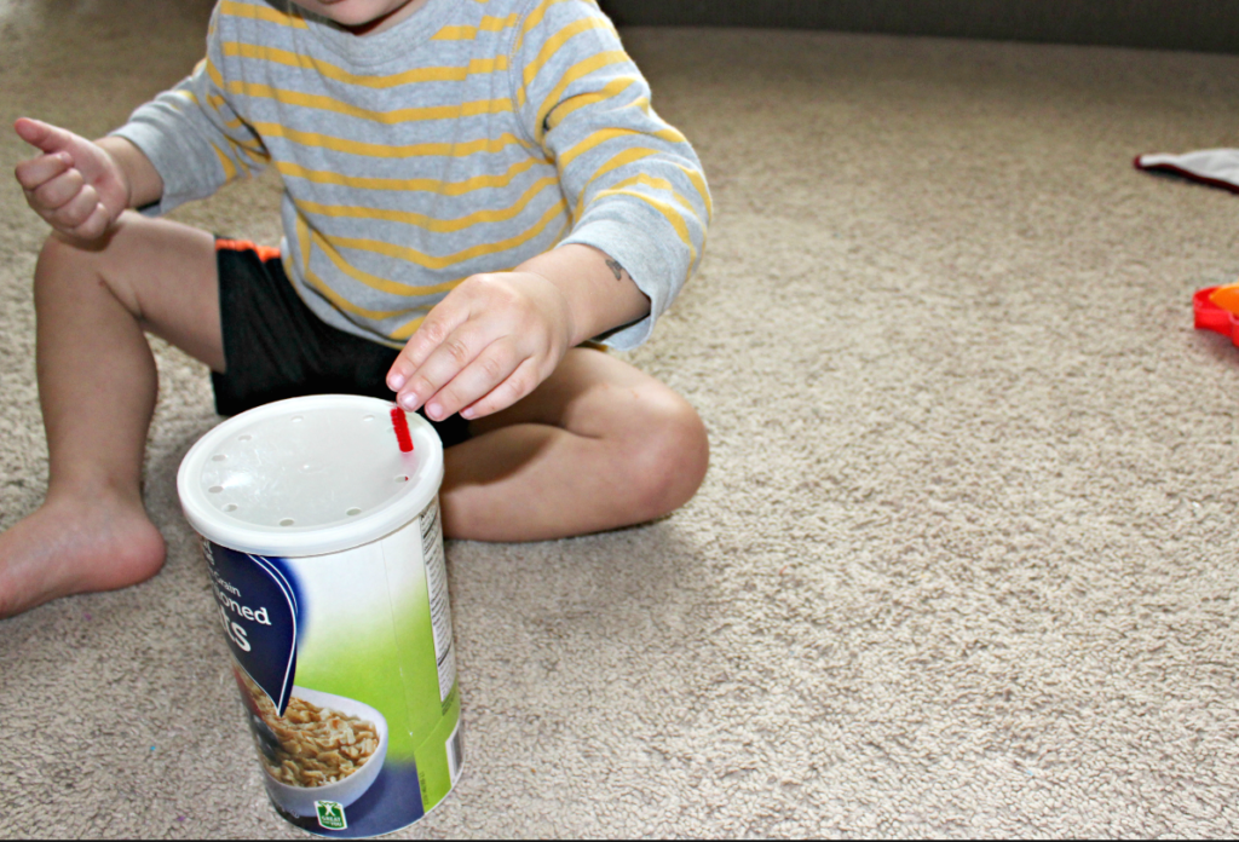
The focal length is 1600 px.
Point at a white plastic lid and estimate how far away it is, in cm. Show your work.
Pixel: (307, 477)
Edge pixels: (178, 491), (442, 460)
Size in the image = sqrt((442 - 178)^2 + (491 - 460)^2) = 266 px
Actual size ≈ 13.2 cm
Depth = focal length * actual size / size in the image = 1600 * 13.2 / 266 = 79.4 cm
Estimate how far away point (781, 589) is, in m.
1.011
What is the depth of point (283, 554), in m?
0.754
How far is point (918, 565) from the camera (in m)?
1.032
